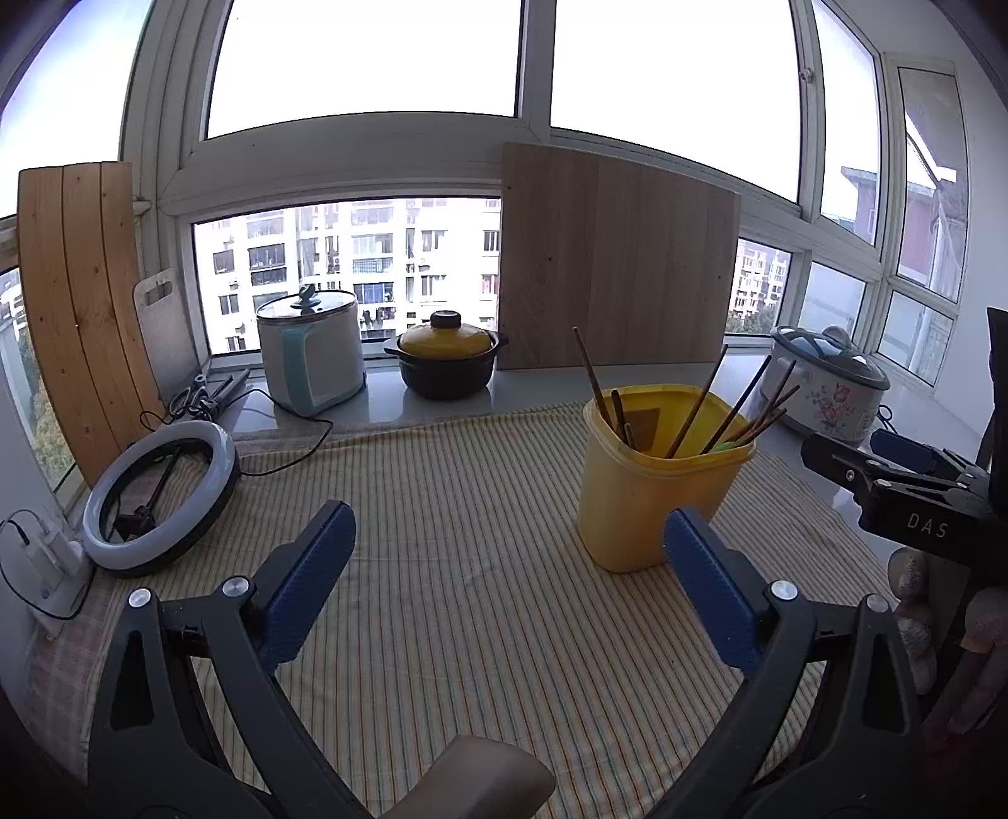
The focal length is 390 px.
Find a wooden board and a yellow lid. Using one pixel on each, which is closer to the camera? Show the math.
Wooden board: pixel (617, 248), depth ≈ 67.2 cm
Yellow lid: pixel (442, 339), depth ≈ 57.5 cm
Depths: 57.5 < 67.2
Closer to the camera: yellow lid
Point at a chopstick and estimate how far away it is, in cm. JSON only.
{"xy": [705, 390], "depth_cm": 34.2}
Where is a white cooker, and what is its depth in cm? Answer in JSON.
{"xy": [838, 399], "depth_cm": 46.8}
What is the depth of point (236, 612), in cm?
5.4
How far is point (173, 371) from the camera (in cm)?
51.6
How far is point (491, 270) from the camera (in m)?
0.742
